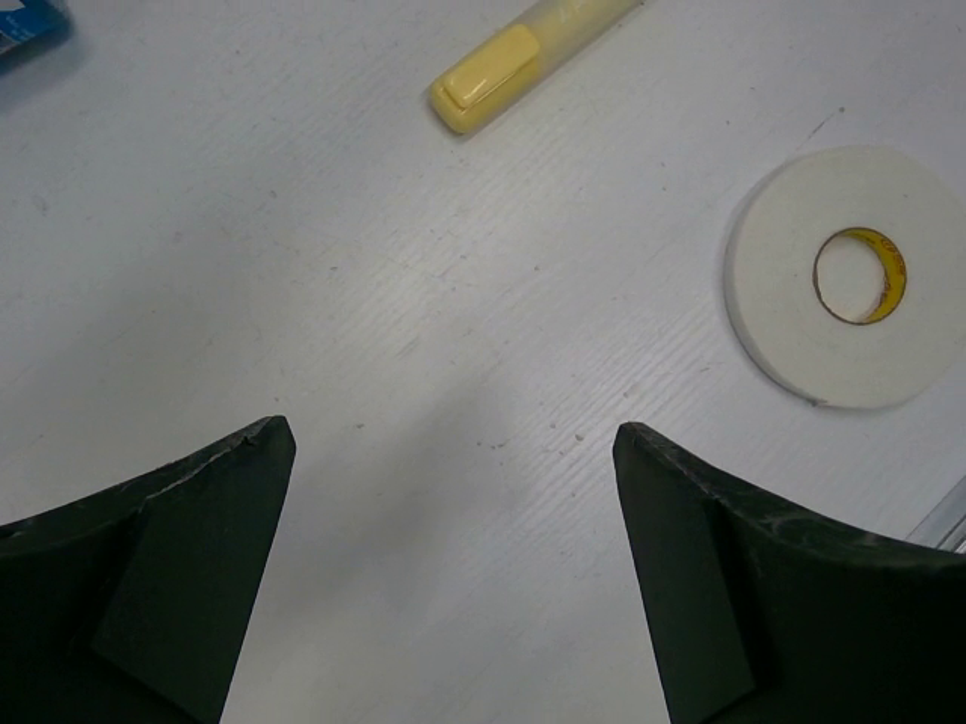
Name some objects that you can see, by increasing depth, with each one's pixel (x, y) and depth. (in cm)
1. yellow highlighter: [489, 79]; 22.7 cm
2. white tape roll: [883, 198]; 24.8 cm

